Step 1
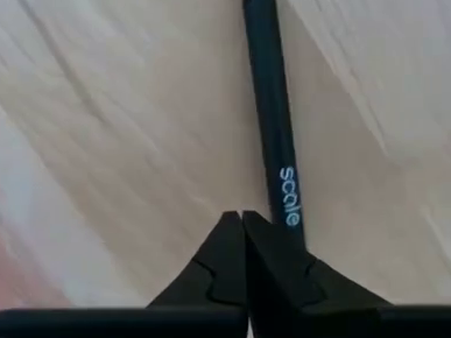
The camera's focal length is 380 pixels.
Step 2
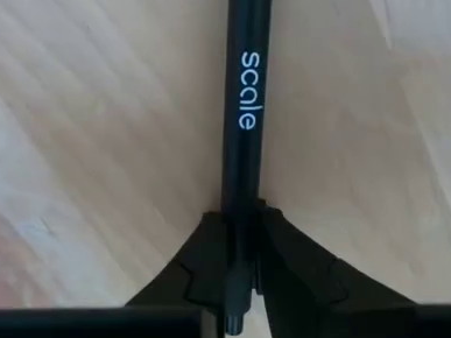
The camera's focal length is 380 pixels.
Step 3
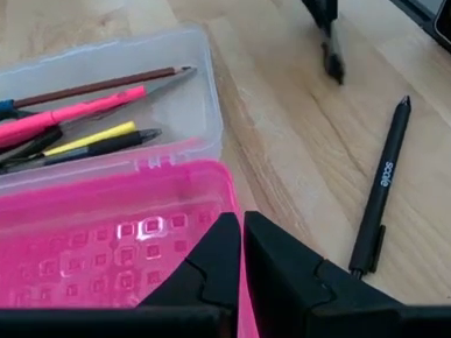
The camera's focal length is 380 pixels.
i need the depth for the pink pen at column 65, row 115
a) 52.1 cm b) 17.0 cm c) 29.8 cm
c)
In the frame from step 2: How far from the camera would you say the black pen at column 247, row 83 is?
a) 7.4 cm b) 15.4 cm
a)
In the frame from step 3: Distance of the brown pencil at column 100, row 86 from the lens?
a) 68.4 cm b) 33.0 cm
b)
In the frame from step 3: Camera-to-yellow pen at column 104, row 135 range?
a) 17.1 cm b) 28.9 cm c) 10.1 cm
b)
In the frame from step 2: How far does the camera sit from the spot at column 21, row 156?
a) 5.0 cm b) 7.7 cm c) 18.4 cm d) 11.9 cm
b)
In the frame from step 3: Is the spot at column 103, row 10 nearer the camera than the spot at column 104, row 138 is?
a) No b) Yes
a)
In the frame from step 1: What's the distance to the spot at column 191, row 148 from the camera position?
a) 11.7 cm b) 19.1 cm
a)
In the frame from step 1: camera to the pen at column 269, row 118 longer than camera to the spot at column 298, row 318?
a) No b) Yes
b)
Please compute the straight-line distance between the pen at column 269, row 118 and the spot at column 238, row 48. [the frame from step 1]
2.3 cm
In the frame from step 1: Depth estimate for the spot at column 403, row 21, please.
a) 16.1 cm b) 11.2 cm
b)
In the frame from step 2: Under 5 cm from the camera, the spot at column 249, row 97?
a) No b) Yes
a)
